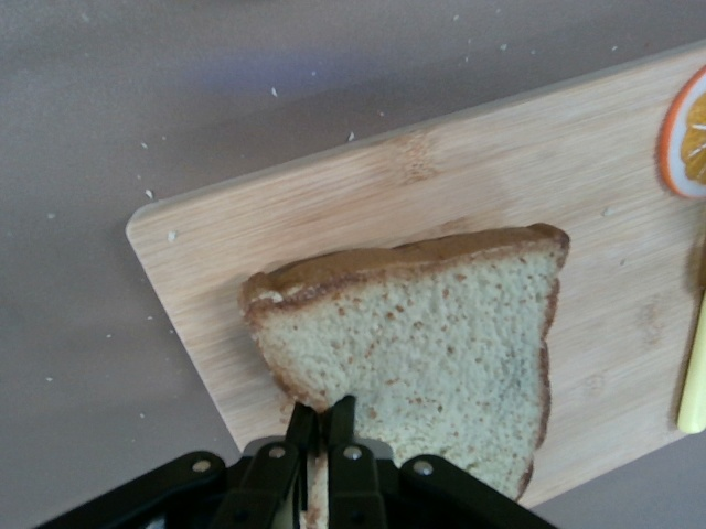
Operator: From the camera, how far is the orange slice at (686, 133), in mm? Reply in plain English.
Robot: The z-distance from the camera to the orange slice at (686, 133) is 172 mm.
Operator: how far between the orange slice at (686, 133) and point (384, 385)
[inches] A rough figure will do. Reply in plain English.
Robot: The distance separating the orange slice at (686, 133) and point (384, 385) is roughly 6 in.
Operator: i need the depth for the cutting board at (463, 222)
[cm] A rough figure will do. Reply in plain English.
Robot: From the viewpoint of this photo, the cutting board at (463, 222) is 16 cm away.
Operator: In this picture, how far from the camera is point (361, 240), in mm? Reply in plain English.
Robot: Along the camera's viewing axis, point (361, 240) is 156 mm out.
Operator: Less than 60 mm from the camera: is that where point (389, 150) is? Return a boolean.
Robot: False
